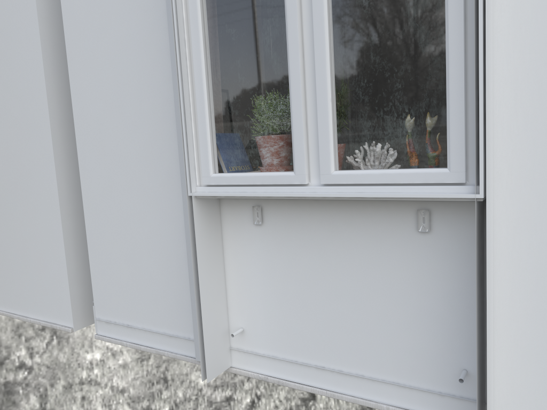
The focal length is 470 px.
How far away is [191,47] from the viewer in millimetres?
1855

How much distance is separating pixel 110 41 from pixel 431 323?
187 centimetres

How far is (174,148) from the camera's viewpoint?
6.97ft

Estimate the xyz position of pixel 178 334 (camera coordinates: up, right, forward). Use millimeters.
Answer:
(-632, -455, 2272)

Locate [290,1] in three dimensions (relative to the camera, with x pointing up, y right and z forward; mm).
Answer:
(674, 58, 1584)

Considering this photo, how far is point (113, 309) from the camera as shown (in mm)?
2503

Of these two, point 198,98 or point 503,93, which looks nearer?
point 503,93

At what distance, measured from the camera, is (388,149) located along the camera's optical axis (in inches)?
59.2

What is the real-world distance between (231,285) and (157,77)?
0.98m

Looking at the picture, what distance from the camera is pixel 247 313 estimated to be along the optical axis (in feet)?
6.68

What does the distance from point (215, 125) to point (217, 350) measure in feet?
3.12

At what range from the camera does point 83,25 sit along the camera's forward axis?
2326mm

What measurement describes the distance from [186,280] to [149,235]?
29 centimetres

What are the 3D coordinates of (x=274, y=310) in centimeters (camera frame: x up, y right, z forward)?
(-45, 1, 196)

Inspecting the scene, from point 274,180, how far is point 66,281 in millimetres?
1613

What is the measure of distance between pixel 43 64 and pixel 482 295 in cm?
239

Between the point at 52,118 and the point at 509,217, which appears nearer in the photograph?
the point at 509,217

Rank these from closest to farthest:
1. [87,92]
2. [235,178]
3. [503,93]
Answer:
[503,93]
[235,178]
[87,92]

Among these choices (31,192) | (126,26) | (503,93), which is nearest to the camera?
(503,93)

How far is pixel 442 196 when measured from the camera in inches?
54.4

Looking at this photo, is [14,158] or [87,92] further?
[14,158]

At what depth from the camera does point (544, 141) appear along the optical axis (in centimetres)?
135

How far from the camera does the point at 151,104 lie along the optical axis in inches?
85.0
